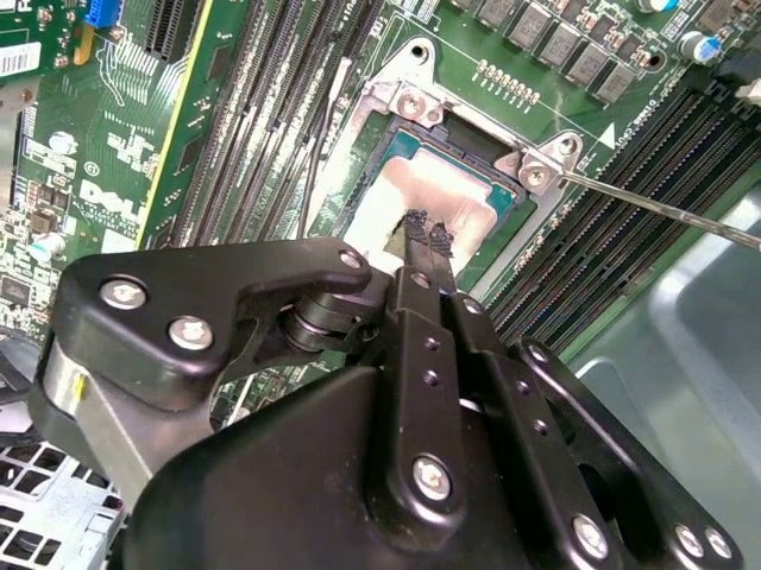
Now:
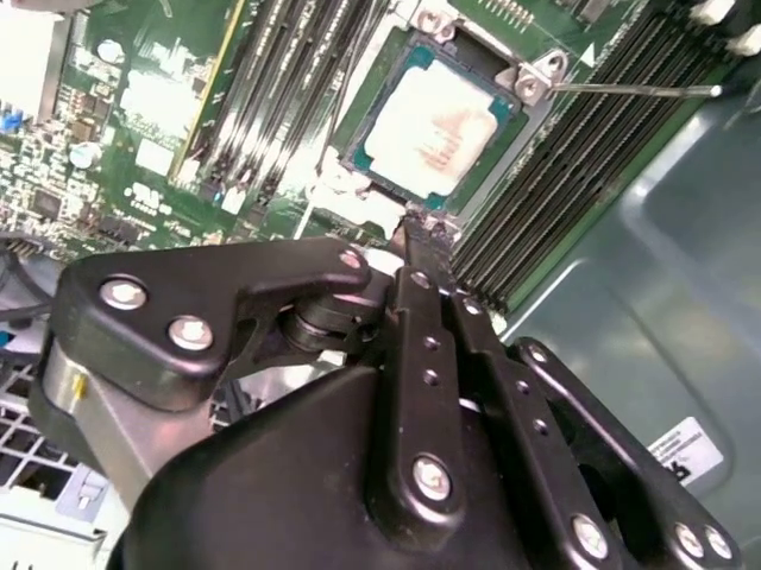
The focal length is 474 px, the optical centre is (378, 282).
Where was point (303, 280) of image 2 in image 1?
on the gripper
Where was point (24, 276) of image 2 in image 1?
[2, 360]
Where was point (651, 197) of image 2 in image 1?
[686, 291]
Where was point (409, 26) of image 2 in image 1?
[389, 111]
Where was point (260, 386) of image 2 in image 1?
hidden
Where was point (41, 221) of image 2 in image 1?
[11, 307]
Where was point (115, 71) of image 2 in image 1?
[71, 162]
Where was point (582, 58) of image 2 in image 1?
[600, 140]
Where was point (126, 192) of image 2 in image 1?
hidden
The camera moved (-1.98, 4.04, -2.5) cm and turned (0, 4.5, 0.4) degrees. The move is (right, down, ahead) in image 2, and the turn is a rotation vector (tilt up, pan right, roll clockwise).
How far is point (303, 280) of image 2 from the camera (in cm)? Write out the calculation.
In image 1: it moves with the camera, so can't triangulate
Depth ≈ 9.9 cm
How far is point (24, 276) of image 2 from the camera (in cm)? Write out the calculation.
In image 1: (2, 360)
Lens distortion: small
With the camera's turn undone = (2, 360) rotated by (0, -4.5, -0.4) degrees = (-62, 368)
Shift in y = 368 − 276 = 92 px
Pixels from centre = 368 − 282 = 86 px
Depth = (focal length × move down − pixels from centre × move ahead) ÷ shift = (474 × 4.04 − 86 × (-2.5)) ÷ 92 = (1914.96 − (-215)) ÷ 92 = 2129.96 ÷ 92 = 23.2 cm
